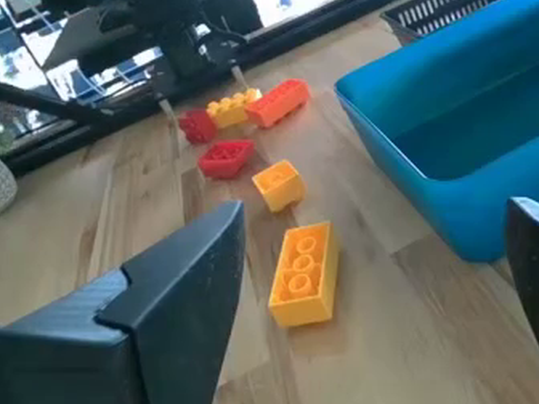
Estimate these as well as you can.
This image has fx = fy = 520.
Quick one: the small orange block at (300, 303) wider than 0.05 m?

Nope

The blue bin at (478, 106) is the target. Which way does the small orange block at (300, 303) have to move in the image to reach it, right or left?

Right

From the camera's point of view, does the small orange block at (300, 303) need to move closer or farther to get to the blue bin at (478, 106)?

Farther

